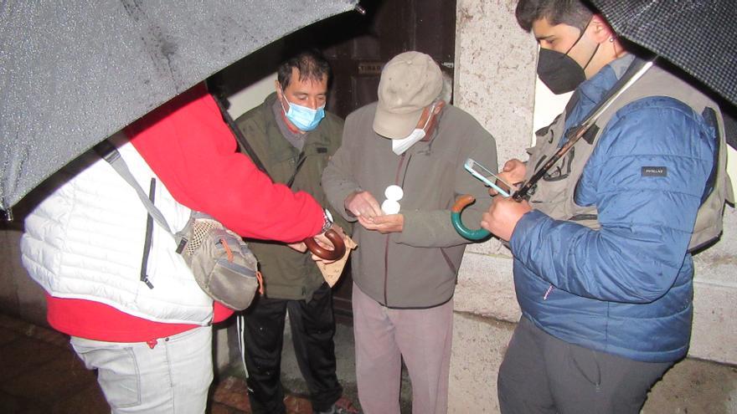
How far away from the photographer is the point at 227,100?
3.13 m

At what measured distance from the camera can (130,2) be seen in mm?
1062

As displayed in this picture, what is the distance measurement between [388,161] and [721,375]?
2.18 meters

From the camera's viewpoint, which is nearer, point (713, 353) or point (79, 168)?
point (79, 168)

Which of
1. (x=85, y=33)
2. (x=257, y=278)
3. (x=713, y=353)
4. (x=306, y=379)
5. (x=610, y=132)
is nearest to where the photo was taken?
(x=85, y=33)

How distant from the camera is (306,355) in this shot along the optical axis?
3.13 meters

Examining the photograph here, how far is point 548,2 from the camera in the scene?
160 cm

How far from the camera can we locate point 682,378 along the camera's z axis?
2.51 meters

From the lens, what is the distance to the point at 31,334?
460 cm

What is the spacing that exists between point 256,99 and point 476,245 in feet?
6.87

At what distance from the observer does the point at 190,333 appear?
6.00ft

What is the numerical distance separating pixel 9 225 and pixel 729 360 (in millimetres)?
6083

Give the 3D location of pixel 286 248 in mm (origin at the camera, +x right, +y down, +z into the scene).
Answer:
(-507, 260, 2748)

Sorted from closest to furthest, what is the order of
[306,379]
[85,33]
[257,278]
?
[85,33] → [257,278] → [306,379]

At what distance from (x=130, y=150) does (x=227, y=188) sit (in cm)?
35

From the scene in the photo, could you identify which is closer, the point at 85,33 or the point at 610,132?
the point at 85,33

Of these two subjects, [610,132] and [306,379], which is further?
[306,379]

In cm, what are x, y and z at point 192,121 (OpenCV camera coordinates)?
(-62, -30, 155)

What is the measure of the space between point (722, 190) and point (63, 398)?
464 cm

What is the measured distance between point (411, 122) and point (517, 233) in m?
0.80

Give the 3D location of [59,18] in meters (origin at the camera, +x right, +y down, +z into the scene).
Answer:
(-0.70, -0.43, 1.01)

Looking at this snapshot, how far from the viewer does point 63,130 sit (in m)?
1.04

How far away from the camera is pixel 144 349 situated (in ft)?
5.71
